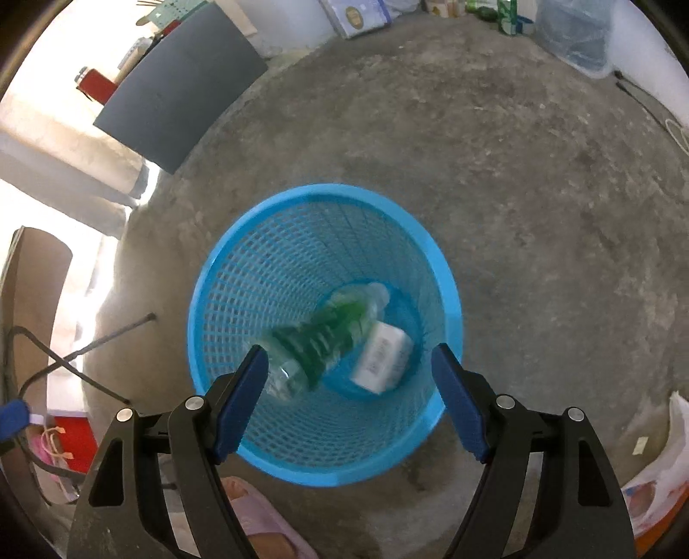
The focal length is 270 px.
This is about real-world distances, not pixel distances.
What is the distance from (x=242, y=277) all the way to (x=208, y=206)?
46.1 centimetres

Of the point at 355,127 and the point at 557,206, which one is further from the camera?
the point at 355,127

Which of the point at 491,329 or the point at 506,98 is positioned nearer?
the point at 491,329

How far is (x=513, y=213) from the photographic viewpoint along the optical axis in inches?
14.52

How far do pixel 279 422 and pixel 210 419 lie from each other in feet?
0.607

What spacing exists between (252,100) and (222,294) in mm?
773

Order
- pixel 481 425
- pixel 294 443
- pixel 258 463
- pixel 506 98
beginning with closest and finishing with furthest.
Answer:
pixel 481 425, pixel 258 463, pixel 294 443, pixel 506 98

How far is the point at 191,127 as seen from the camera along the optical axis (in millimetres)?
662

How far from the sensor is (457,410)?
7.7cm

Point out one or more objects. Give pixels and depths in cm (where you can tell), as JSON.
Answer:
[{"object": "floor", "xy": [517, 192], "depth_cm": 37.2}, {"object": "blue basket", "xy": [224, 276], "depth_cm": 25.8}, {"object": "plastic bottle", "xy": [327, 339]}, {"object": "small white box", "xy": [382, 357]}]

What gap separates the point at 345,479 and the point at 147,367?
2.396 ft

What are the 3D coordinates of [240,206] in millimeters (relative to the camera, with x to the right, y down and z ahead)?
(-256, -178, 557)

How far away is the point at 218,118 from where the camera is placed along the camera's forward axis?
28.44 inches

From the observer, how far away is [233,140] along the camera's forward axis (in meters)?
0.645

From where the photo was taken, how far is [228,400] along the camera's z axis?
7.0cm

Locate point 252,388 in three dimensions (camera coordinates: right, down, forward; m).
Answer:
(-0.037, 0.039, 0.089)

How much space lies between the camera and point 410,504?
325mm

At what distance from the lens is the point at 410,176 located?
0.439 metres
